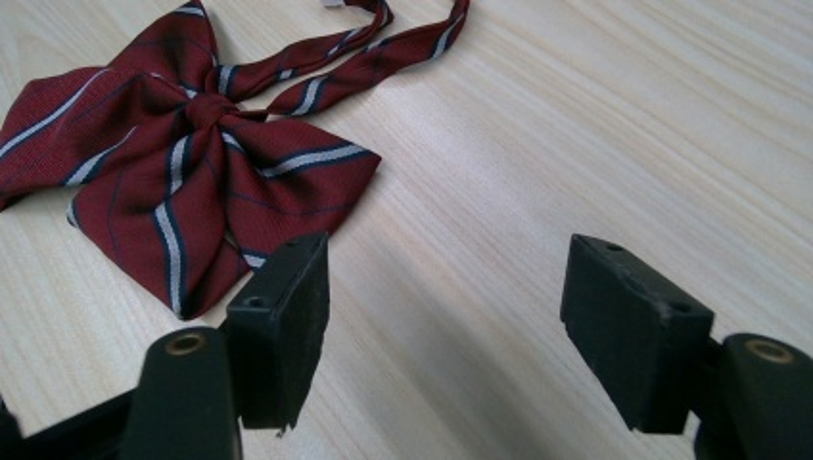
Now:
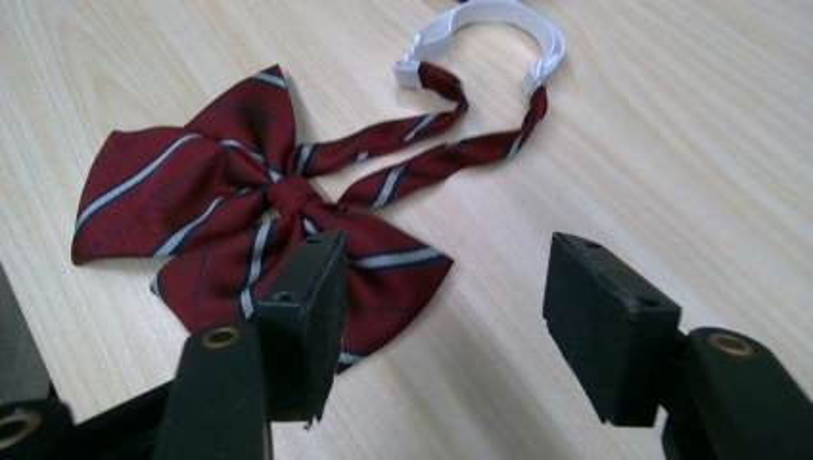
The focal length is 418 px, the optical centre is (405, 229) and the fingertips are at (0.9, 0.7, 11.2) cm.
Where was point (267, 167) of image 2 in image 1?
[183, 87]
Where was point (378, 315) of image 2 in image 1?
[303, 218]
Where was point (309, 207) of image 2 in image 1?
[227, 118]
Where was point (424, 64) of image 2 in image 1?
out of view
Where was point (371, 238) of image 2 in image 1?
[292, 141]
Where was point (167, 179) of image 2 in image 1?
[81, 109]
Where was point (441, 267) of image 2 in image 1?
[368, 162]
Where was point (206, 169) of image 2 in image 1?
[122, 96]
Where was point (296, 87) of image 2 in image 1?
[219, 20]
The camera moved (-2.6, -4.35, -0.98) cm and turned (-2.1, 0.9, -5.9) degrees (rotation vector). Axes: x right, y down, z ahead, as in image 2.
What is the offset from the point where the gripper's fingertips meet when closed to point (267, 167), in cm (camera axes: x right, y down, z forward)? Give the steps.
Match in image 1: (183, 87)
Lens distortion: small
Corrected for the turn = (183, 87) rotated by (2.1, -0.9, 5.9) degrees = (188, 45)
Shift in y = 45 - 167 = -122 px
Pixels from centre = 45 - 229 = -184 px
Depth = (focal length × move down - pixels from centre × move ahead) / shift = (418 × (-4.35) - (-184) × (-0.98)) / (-122) = (-1818.3 - 180.32) / (-122) = -1998.62 / (-122) = 16.4 cm
Right of the camera = (x - centre x) × depth / focal length = (267 - 405) × 16.4 / 418 = -5.4 cm
Down from the camera = (y - centre y) × depth / focal length = (167 - 229) × 16.4 / 418 = -2.4 cm
Offset = (right, down, depth) - fingertips = (-5.4, -2.4, 16.4) - (0.9, 0.7, 11.2) = (-6.3, -3.1, 5.2) cm
Between the fingers? no
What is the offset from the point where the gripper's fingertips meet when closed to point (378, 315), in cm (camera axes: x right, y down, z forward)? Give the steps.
Match in image 1: (303, 218)
Lens distortion: small
Corrected for the turn = (303, 218) rotated by (2.1, -0.9, 5.9) degrees = (298, 192)
Shift in y = 192 - 315 = -123 px
Pixels from centre = 192 - 229 = -37 px
Depth = (focal length × move down - pixels from centre × move ahead) / shift = (418 × (-4.35) - (-37) × (-0.98)) / (-123) = (-1818.3 - 36.26) / (-123) = -1854.56 / (-123) = 15.1 cm
Right of the camera = (x - centre x) × depth / focal length = (378 - 405) × 15.1 / 418 = -1.0 cm
Down from the camera = (y - centre y) × depth / focal length = (315 - 229) × 15.1 / 418 = 3.1 cm
Offset = (right, down, depth) - fingertips = (-1.0, 3.1, 15.1) - (0.9, 0.7, 11.2) = (-1.9, 2.4, 3.9) cm
Between the fingers? no
